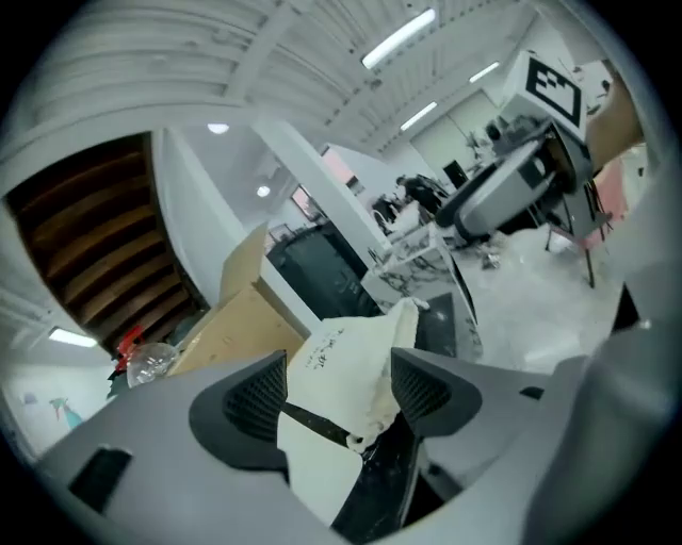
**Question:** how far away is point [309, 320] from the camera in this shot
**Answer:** ~33.3 inches

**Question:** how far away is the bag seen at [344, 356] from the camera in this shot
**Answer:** ~9.9 inches

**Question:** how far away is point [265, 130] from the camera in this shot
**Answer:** ~46.3 inches

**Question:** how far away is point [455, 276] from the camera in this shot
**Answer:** ~27.4 inches

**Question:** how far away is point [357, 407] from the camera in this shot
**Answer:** ~6.4 inches

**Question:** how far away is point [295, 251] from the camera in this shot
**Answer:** ~41.0 inches

